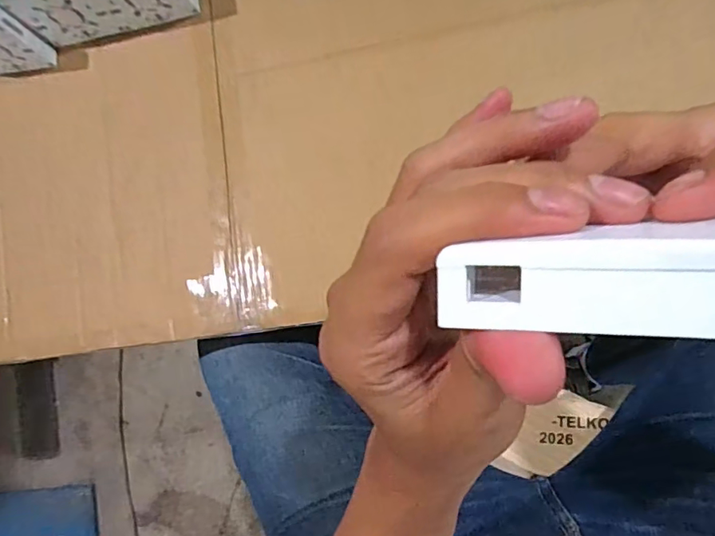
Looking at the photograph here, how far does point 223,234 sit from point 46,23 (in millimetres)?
295

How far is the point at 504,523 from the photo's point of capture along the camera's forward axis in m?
0.397

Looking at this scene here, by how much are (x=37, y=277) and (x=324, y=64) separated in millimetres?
390

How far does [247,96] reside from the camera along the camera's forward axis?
59.0 centimetres

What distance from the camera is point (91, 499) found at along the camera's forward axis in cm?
136.2

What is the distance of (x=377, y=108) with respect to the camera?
560 millimetres

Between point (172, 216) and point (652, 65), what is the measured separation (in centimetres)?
50.2

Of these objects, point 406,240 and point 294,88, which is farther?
point 294,88

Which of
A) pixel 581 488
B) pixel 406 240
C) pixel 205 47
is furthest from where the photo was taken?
pixel 205 47

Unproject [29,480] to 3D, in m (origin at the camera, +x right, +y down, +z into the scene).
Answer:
(-0.844, 0.557, 1.381)

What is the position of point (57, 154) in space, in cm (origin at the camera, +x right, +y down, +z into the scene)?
(-33.9, -12.4, 65.6)

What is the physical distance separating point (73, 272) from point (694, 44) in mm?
674

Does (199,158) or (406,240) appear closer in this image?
(406,240)

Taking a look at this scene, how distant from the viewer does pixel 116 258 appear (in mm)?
600

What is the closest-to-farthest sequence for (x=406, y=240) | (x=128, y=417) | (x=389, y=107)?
(x=406, y=240), (x=389, y=107), (x=128, y=417)

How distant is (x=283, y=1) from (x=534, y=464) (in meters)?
0.553

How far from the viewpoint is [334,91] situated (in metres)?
0.575

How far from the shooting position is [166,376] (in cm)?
135.9

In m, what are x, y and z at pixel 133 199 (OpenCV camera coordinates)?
(-0.240, -0.069, 0.609)

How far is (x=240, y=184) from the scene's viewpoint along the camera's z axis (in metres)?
0.576

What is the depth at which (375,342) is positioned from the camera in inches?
5.94

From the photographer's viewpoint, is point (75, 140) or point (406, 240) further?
point (75, 140)

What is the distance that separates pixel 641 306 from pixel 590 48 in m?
0.496
